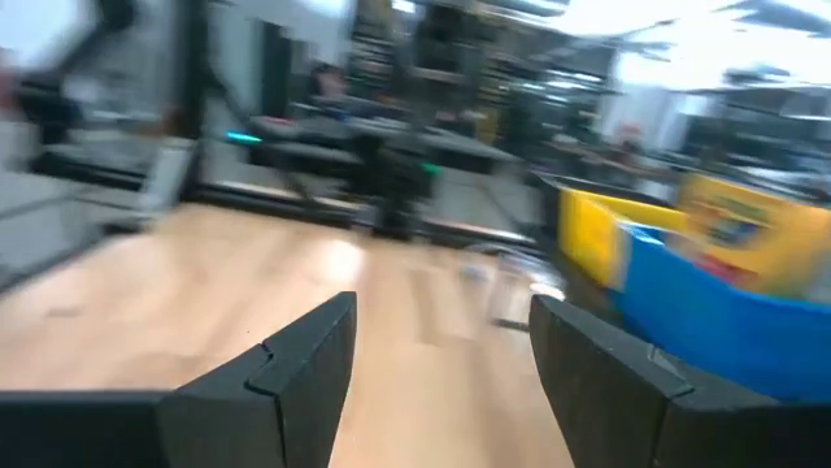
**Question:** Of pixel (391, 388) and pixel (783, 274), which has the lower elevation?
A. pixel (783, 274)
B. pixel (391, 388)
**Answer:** B. pixel (391, 388)

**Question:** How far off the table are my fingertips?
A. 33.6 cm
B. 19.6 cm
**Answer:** B. 19.6 cm

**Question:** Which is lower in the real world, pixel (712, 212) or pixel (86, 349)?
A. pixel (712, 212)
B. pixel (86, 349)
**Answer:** B. pixel (86, 349)

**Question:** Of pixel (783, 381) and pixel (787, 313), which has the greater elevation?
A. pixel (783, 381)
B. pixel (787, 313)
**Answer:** B. pixel (787, 313)

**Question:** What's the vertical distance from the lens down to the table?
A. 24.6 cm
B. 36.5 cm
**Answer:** A. 24.6 cm

